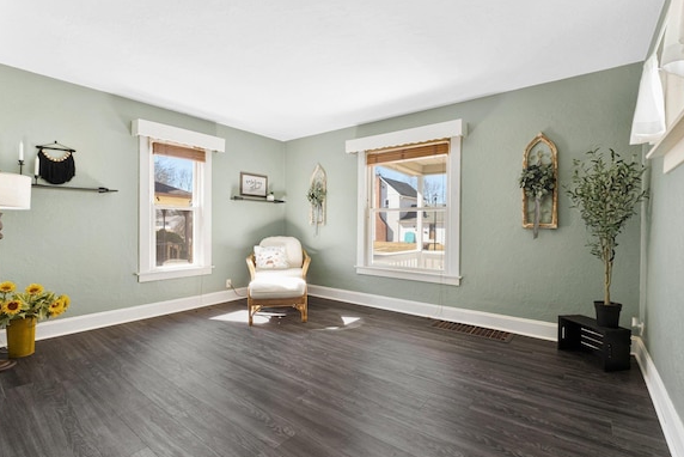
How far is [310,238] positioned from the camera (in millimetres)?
5111

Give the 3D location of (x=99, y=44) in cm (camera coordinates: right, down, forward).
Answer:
(-188, -143, 267)

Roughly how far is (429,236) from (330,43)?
2438 mm

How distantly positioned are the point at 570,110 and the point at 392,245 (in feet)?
7.92

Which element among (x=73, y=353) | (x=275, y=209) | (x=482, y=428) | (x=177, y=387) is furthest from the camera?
(x=275, y=209)

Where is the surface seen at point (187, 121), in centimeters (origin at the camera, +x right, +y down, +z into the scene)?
(-193, -133, 423)

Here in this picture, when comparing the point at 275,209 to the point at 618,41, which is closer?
the point at 618,41

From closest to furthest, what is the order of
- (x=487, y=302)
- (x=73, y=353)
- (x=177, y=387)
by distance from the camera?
(x=177, y=387) < (x=73, y=353) < (x=487, y=302)

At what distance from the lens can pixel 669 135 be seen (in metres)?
1.66

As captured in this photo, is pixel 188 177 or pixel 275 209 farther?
pixel 275 209

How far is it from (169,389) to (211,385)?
0.26 m

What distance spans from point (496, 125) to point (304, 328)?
2.92 meters

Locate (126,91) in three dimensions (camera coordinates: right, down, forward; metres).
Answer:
(-2.24, -1.42, 3.55)

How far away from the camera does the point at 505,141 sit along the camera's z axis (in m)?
3.39

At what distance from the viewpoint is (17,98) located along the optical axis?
307cm

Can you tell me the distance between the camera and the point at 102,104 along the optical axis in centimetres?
355

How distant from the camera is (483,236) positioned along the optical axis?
3.53 metres

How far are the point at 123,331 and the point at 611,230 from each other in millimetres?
4447

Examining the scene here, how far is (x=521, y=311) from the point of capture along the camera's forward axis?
3.28m

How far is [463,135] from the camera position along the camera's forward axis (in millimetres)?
3622

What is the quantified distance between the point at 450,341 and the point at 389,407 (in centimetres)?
132

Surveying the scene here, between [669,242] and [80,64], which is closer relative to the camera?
[669,242]

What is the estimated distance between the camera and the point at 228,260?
185 inches
